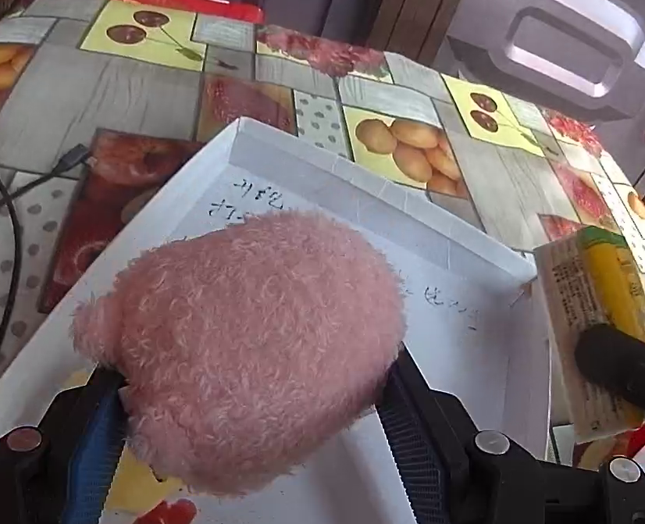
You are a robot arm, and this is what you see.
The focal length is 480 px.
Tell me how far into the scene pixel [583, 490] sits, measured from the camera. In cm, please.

Looks like 7.0 cm.

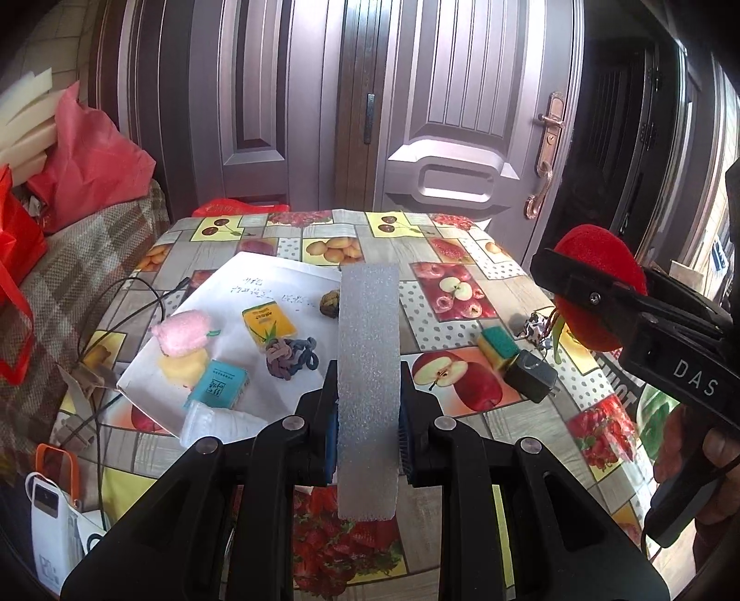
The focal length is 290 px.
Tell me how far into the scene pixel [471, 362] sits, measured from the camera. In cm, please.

Looks like 37.6 cm.

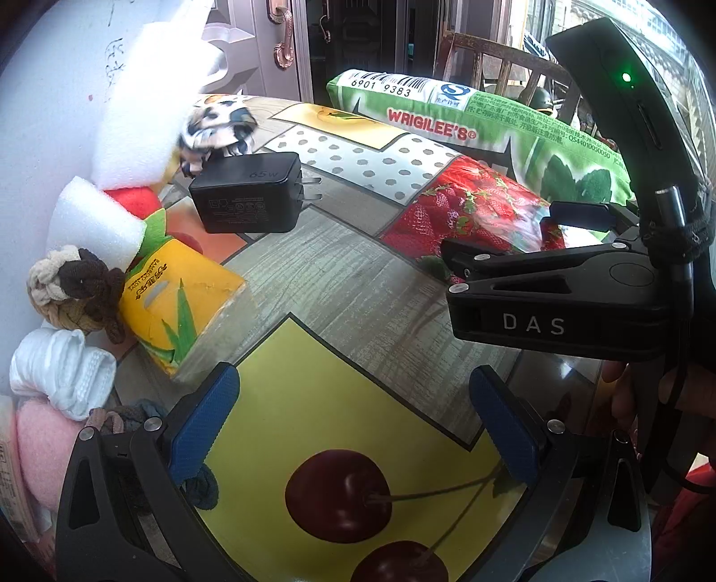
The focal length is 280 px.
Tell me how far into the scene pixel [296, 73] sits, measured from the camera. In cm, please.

Looks like 75.6 cm.

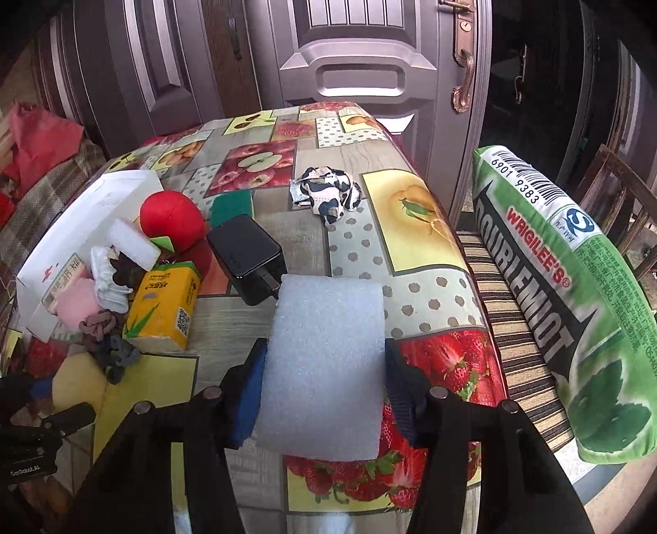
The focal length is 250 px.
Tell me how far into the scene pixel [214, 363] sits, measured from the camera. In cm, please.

Looks like 16.4 cm.

